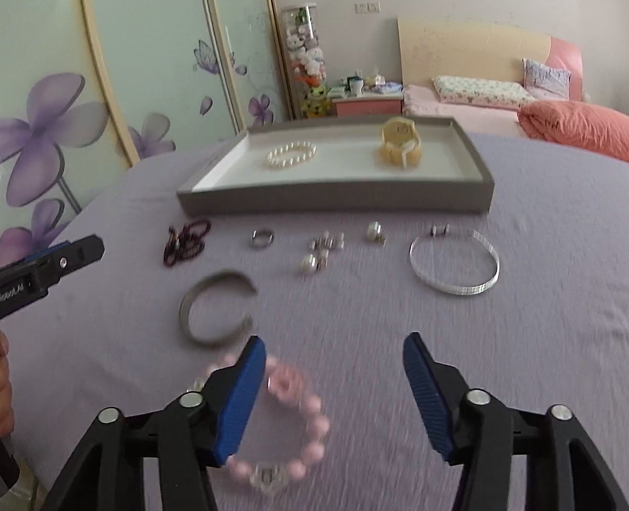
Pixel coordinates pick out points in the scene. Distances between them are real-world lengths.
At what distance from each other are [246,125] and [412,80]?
1220 millimetres

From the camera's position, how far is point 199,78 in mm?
1165

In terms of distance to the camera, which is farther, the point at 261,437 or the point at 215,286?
the point at 215,286

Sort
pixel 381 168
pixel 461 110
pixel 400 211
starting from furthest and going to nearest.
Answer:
pixel 461 110 > pixel 381 168 > pixel 400 211

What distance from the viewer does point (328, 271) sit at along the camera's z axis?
226mm

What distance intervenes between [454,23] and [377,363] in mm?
2302

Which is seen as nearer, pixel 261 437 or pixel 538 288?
pixel 261 437

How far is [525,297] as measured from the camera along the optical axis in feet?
0.565

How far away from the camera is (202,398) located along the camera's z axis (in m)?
0.073

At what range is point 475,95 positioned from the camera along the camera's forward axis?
55.01 inches

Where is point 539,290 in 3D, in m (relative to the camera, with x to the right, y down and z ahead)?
(0.165, 0.024, 0.173)

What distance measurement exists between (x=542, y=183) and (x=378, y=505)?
36.4 cm

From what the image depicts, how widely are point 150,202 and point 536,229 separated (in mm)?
487

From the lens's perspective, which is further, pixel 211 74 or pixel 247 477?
pixel 211 74

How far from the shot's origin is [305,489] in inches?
4.54

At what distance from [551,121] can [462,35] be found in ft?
3.839

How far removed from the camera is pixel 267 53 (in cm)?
173.5

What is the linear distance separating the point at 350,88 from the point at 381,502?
217.4cm

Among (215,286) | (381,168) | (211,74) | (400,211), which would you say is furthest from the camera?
(211,74)

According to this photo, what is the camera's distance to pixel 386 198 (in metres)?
0.258

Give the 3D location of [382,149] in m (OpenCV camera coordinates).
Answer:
(0.081, -0.129, 0.338)

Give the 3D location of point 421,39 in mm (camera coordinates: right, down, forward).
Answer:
(713, -1529, 1584)

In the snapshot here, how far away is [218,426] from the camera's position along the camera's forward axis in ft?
0.217
